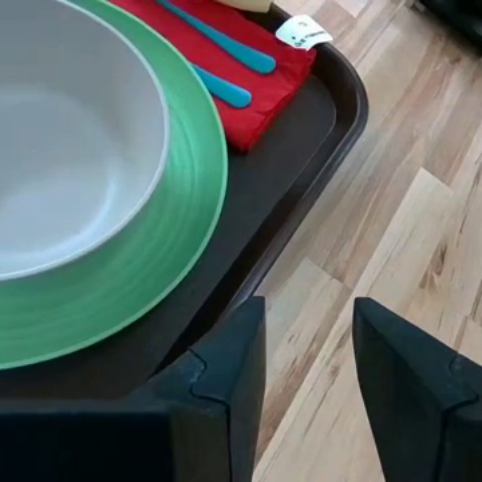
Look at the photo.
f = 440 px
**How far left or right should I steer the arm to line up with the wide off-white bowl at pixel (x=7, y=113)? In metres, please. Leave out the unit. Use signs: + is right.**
-0.180

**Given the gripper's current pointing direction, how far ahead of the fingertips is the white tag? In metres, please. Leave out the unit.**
0.314

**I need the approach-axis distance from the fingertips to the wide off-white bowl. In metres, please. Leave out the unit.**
0.186

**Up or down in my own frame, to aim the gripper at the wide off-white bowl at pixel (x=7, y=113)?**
up

